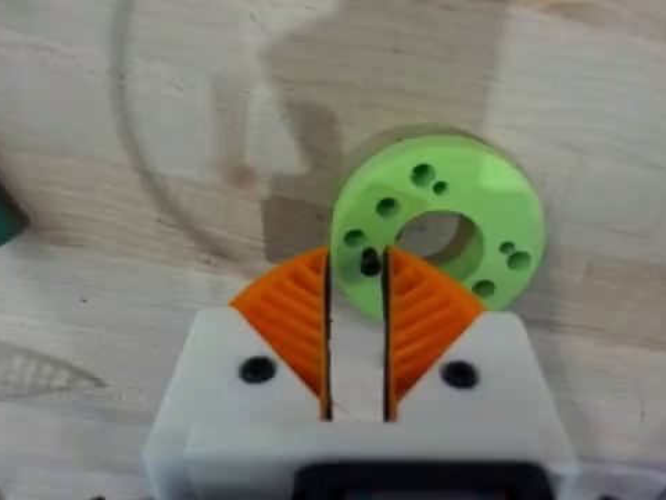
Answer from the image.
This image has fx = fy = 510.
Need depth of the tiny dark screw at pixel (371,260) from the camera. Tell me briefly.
Looks like 8.6 inches.
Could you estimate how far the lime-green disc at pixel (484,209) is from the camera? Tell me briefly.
Estimated at 7.9 inches.
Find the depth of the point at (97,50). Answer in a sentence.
It's 7.6 inches away.
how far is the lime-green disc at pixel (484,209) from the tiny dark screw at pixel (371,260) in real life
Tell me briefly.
Roughly 2.0 inches.
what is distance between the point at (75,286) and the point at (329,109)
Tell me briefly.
Roughly 5.9 inches.
